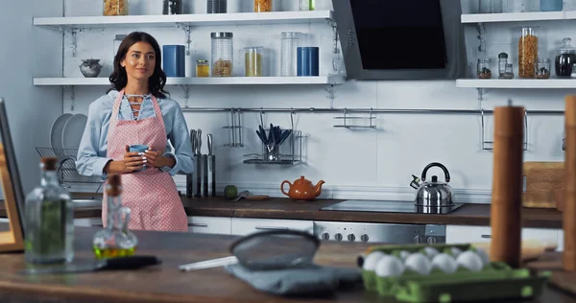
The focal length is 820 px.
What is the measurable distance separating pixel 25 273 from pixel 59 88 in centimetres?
347

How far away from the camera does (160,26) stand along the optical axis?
16.4 ft

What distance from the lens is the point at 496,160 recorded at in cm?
183

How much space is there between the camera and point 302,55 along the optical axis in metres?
4.48

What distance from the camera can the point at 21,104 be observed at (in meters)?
4.80

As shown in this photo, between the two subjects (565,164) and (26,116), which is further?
(26,116)

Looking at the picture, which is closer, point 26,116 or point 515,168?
point 515,168

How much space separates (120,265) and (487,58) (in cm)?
284

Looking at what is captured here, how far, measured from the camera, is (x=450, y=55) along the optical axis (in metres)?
4.39

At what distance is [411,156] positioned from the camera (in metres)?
4.62

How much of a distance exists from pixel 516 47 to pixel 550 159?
25.0 inches

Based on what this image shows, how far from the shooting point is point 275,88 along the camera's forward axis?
4.83m

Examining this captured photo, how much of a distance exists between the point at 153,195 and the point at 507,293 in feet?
9.07

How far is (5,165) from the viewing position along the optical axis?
7.02 ft

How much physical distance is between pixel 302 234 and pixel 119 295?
425 mm

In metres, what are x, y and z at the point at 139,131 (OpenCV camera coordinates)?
(-0.76, -0.10, 4.16)

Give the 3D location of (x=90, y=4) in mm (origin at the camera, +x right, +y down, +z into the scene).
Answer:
(-1248, -932, 5164)

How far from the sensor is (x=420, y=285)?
1496mm

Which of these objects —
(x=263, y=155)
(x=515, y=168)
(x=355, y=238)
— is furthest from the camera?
(x=263, y=155)

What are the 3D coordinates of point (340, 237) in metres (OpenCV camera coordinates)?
(0.26, 0.42, 4.02)

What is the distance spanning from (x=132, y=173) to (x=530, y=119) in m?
2.14

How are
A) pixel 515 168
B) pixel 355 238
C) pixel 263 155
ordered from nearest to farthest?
pixel 515 168
pixel 355 238
pixel 263 155

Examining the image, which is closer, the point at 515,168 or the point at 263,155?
the point at 515,168
